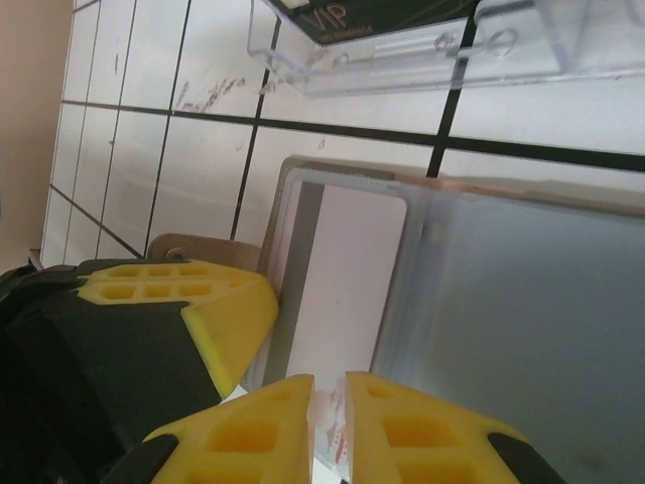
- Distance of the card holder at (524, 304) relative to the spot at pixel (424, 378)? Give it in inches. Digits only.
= 1.4
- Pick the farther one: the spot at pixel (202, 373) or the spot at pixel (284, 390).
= spot at pixel (202, 373)
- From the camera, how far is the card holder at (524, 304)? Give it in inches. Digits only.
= 3.7
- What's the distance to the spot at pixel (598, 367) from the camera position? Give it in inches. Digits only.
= 3.3
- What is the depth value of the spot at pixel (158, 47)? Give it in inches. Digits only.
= 10.8
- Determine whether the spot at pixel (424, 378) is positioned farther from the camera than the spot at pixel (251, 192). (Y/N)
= N.
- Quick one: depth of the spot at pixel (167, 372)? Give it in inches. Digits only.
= 4.7
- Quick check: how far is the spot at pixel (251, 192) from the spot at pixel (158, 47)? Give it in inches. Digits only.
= 6.4
